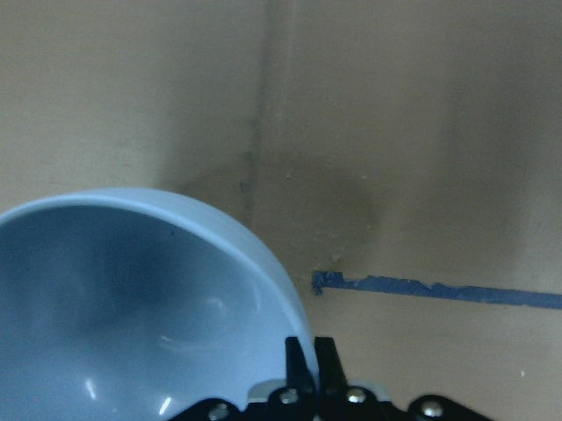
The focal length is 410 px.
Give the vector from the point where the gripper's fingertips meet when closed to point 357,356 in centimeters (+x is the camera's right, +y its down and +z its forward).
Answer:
(3.4, 3.5, 9.7)

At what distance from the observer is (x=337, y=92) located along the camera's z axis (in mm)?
235

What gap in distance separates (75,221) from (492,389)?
267mm

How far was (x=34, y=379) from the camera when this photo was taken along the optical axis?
6.49 inches

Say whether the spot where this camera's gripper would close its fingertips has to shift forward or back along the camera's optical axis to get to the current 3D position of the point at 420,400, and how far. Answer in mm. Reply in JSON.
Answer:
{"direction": "back", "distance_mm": 51}

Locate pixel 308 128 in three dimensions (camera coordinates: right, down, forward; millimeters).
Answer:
(14, -48, 237)

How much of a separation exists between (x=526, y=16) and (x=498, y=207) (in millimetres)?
112

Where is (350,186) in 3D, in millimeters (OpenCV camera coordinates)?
(39, -14, 242)

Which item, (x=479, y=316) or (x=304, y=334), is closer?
(x=304, y=334)

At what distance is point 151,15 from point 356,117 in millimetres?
128

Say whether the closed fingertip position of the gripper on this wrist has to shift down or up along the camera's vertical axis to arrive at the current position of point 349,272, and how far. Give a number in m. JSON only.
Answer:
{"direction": "up", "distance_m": 0.020}

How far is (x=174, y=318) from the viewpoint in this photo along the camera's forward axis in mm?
213

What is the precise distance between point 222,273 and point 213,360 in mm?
44

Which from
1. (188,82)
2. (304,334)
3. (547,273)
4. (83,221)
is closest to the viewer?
(304,334)

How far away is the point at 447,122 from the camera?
23.9 centimetres

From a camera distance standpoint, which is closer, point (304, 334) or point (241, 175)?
point (304, 334)

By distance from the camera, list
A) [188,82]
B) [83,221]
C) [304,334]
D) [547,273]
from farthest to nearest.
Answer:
[547,273] > [188,82] > [83,221] > [304,334]

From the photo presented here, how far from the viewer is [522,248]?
0.826 feet

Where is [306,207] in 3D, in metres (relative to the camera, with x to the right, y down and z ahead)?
(0.013, -0.002, 0.243)

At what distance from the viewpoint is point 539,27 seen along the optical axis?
9.21 inches

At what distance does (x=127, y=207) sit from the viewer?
15.0cm

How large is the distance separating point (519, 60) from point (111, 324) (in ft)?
0.874

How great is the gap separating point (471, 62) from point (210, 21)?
0.152 metres

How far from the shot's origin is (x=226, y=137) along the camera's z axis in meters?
0.236

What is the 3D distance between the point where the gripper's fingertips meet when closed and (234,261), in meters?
0.065

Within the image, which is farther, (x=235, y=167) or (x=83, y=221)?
(x=235, y=167)

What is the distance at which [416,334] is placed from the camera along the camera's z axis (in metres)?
0.257
